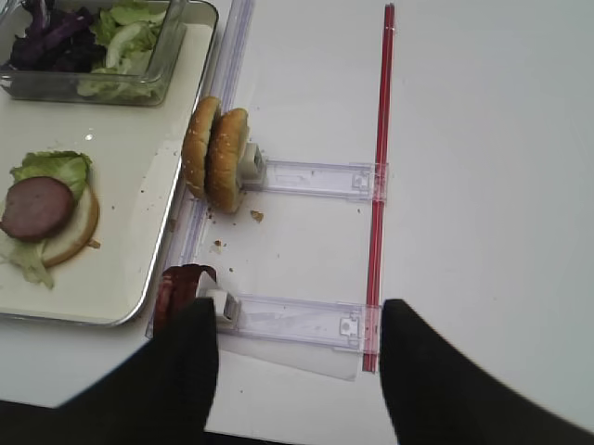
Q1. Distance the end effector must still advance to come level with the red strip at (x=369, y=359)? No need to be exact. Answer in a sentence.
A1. Moving straight along its axis, the tool tip reaches the level of the red strip at (x=369, y=359) after 7 inches.

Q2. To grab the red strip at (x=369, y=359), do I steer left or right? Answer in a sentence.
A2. The lateral correction needed for the red strip at (x=369, y=359) is to the right.

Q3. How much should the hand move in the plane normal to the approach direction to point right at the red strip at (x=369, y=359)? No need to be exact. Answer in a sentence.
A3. Aligning the claw with the red strip at (x=369, y=359) in gripper coordinates takes 2 inches to the right and 7 inches down.

